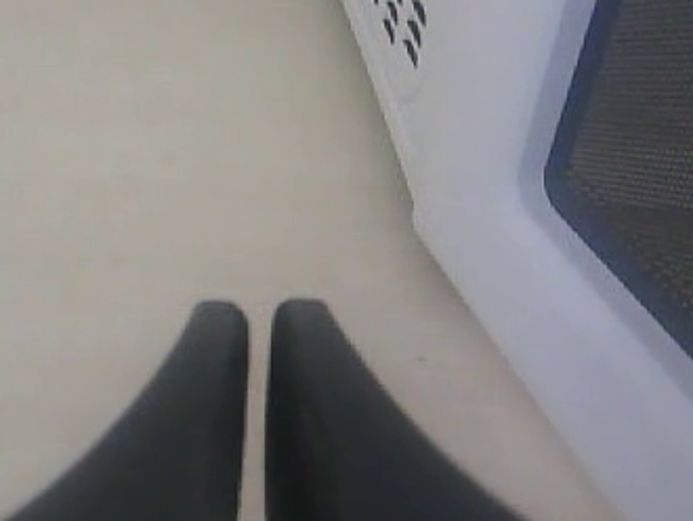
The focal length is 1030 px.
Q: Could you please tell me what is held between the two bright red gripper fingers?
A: The gripper fingers are actually dark grey or black, and nothing is held between them.
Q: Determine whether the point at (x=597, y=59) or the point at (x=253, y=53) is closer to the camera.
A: the point at (x=597, y=59)
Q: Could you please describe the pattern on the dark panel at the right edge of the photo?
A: fine mesh of tiny dots
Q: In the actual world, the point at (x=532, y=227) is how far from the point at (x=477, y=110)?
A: 5.1 cm
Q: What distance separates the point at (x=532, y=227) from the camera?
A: 36.5 cm
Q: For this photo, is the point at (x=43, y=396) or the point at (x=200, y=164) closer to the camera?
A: the point at (x=43, y=396)
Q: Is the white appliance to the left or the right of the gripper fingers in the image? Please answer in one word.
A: Right
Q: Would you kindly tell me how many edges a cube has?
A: A cube has twelve edges.
